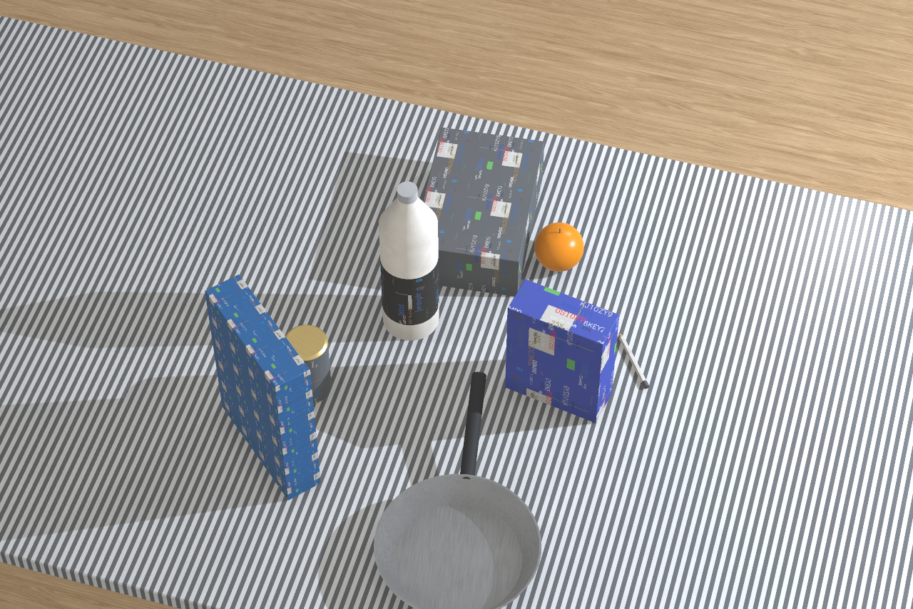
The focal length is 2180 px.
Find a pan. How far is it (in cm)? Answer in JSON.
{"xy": [458, 535], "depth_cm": 317.3}
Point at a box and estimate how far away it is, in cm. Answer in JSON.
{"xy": [264, 386], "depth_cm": 303.5}
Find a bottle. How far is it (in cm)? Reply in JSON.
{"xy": [409, 265], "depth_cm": 324.1}
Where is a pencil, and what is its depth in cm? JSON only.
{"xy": [633, 361], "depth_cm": 335.6}
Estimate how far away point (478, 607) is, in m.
3.101
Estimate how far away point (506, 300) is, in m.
3.438
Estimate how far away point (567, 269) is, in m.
3.450
